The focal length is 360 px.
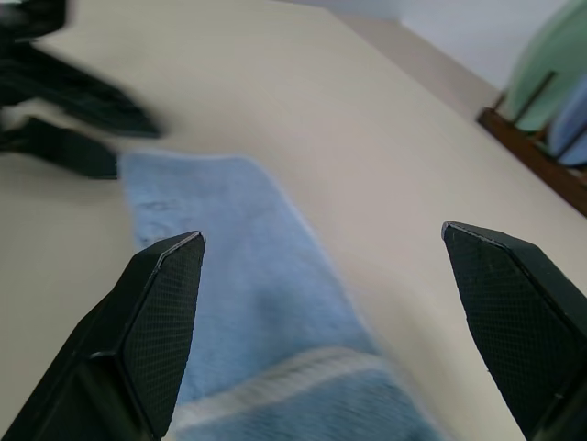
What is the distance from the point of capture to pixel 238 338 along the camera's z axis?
177 mm

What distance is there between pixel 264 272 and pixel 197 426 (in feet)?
0.283

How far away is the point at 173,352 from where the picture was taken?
76 mm

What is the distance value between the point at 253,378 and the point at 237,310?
36mm

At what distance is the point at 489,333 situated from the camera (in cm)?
7.9

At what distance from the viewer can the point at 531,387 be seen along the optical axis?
67mm

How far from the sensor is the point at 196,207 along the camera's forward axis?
23.1 centimetres

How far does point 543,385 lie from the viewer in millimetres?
64

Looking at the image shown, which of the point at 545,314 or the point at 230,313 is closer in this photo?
the point at 545,314

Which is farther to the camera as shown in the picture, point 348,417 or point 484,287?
point 348,417

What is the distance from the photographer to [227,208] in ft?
0.780

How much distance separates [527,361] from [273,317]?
0.135m

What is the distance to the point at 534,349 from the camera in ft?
0.216

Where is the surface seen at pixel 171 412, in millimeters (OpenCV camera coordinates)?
(-24, 40, 74)

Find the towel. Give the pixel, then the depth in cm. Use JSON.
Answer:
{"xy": [238, 277], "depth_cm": 20.4}

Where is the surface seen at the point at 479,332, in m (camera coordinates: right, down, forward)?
(0.045, 0.026, 0.084)

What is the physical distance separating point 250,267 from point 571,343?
0.547 ft

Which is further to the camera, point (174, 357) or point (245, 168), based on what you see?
point (245, 168)
